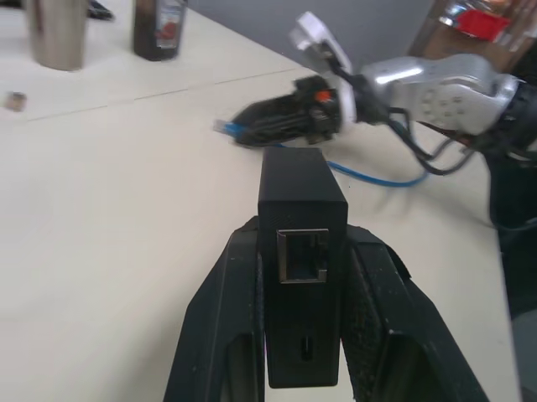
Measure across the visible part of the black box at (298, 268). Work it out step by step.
Real size ≈ 1.8 cm
Edges: (263, 268), (343, 268)
Apparent size = 343 − 263 = 80 px
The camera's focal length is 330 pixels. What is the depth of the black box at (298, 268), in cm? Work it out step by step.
Distance from the camera = focal length × real size ÷ apparent size = 330 × 1.8 ÷ 80 = 7.4 cm
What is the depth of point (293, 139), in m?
0.336
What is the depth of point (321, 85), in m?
0.306
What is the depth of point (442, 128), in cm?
32.6
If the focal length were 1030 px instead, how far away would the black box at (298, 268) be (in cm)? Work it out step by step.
Distance from the camera = focal length × real size ÷ apparent size = 1030 × 1.8 ÷ 80 = 23.2 cm
